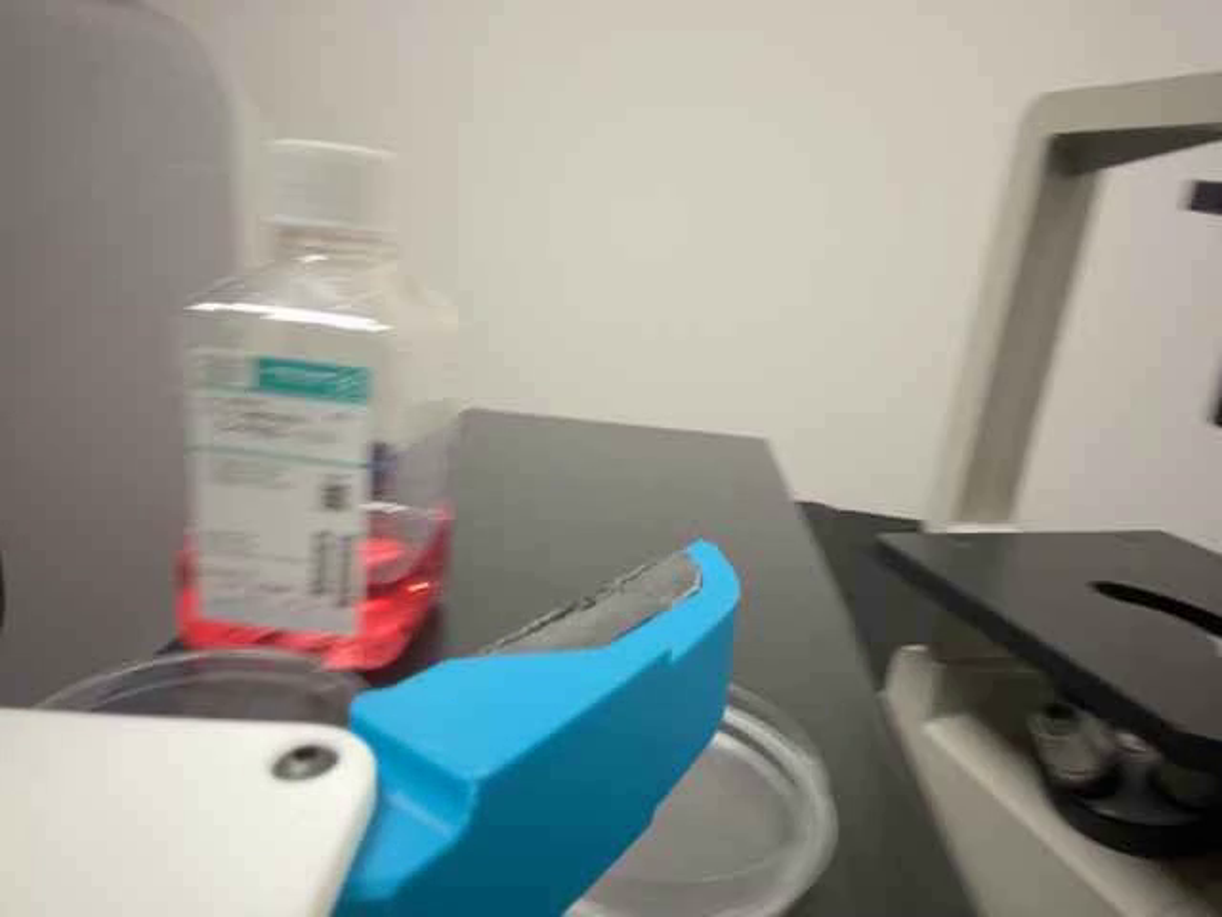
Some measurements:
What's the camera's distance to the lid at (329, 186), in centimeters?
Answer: 26.2 cm
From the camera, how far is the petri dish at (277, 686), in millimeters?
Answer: 265 mm
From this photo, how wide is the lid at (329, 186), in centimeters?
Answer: 2.5 cm
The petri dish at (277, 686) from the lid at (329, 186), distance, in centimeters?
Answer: 15.9 cm
